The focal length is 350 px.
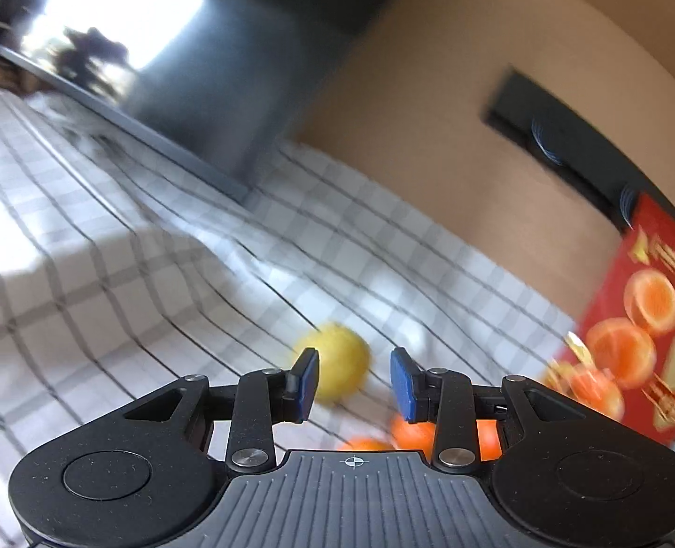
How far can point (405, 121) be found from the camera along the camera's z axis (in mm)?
393

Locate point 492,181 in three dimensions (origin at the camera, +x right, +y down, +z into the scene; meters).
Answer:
(0.187, -0.112, 0.385)

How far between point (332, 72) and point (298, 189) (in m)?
0.149

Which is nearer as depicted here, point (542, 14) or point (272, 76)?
point (272, 76)

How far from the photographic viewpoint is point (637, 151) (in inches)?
12.66

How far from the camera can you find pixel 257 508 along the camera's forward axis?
4.8 centimetres

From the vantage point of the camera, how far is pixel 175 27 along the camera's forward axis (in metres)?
0.284

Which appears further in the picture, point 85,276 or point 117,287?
point 117,287

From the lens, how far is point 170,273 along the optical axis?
0.853 ft

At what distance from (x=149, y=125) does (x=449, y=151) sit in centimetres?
34.0

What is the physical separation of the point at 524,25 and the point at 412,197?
11.70 inches

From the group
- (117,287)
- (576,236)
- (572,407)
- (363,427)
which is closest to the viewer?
(572,407)

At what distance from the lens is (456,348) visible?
14.40 inches

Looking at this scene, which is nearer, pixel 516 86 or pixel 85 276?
pixel 85 276

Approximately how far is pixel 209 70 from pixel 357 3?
0.511 ft

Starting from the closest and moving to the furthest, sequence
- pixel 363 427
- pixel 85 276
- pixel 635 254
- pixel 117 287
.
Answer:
pixel 85 276 < pixel 117 287 < pixel 363 427 < pixel 635 254

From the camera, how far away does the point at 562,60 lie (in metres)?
0.328

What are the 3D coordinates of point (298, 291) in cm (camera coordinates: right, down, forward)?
(-3.8, 1.7, 33.7)

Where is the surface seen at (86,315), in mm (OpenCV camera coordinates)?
(-158, 27, 178)

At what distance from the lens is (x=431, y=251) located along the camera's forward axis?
0.412 metres

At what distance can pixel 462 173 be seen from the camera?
1.284 ft

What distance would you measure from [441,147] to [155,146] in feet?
1.052

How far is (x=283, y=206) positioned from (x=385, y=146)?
0.469 ft
